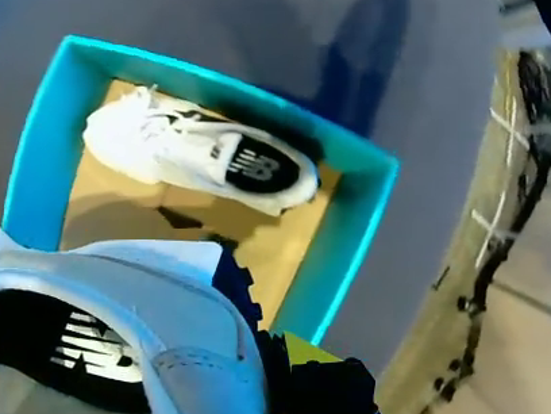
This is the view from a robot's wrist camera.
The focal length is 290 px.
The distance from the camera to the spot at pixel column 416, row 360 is 137.0cm.
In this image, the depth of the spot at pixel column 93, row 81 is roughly 29.3cm.
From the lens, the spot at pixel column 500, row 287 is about 115.3cm away.
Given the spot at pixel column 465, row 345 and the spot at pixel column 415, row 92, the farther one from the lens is the spot at pixel column 465, row 345.
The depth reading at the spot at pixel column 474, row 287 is 135.6cm.
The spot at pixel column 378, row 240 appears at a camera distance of 40.9cm.
